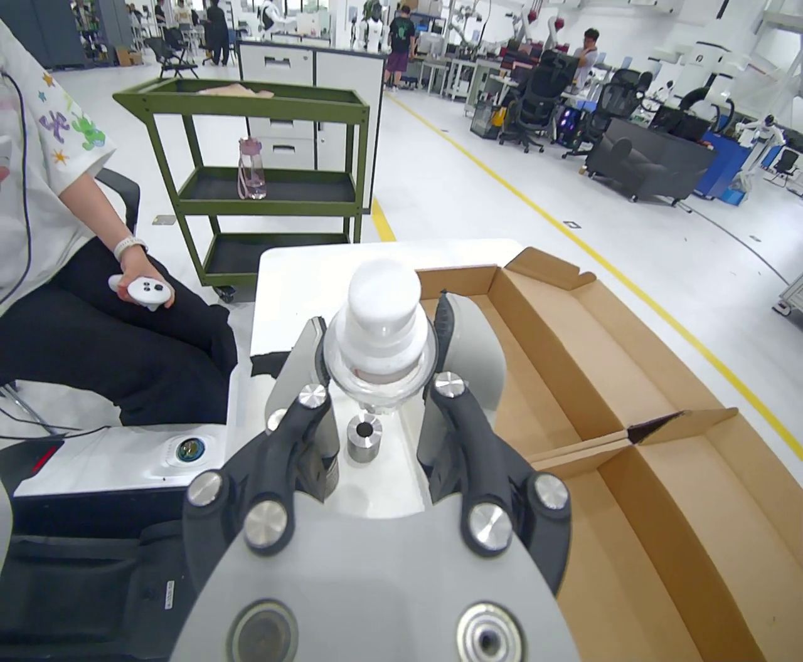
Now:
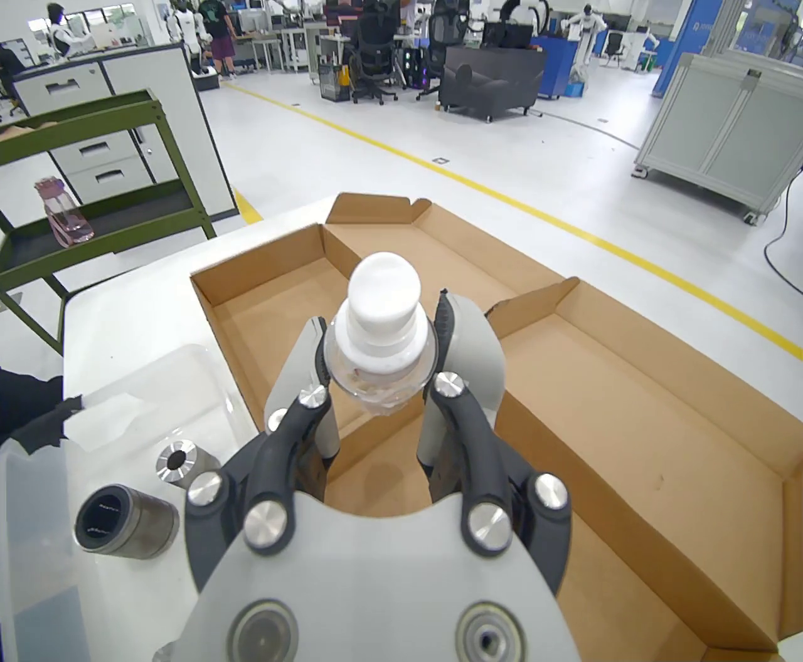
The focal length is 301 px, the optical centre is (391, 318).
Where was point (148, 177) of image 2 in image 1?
[313, 162]
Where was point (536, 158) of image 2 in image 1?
[672, 253]
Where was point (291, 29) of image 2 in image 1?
[462, 61]
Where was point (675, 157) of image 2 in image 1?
out of view
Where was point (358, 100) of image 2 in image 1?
[504, 142]
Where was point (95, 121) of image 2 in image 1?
[316, 108]
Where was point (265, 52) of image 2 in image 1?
[431, 75]
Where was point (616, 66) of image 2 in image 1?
[782, 185]
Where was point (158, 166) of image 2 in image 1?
[326, 155]
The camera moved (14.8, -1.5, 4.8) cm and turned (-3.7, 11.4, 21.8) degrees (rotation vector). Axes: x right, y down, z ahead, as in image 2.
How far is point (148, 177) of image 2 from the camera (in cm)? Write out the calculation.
Same point in image 1: (313, 162)
Lens distortion: too large to triangulate
Depth by eye ≈ 149.9 cm
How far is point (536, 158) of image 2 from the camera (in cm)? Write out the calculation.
Same point in image 1: (672, 253)
Lens distortion: too large to triangulate
Depth by eye ≈ 226.0 cm
